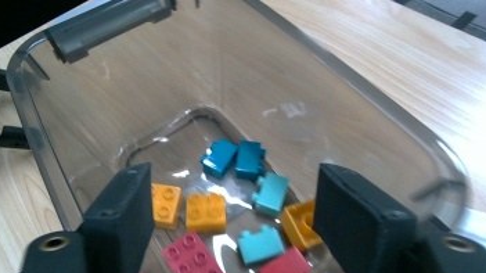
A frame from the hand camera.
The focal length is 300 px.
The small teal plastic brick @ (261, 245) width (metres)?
approx. 0.019 m
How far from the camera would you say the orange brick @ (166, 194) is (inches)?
approx. 9.8 in
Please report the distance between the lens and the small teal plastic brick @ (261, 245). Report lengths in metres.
approx. 0.232 m
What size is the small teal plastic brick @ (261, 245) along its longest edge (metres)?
approx. 0.032 m
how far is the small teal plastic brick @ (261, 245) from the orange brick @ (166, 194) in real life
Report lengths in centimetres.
approx. 8.6 cm
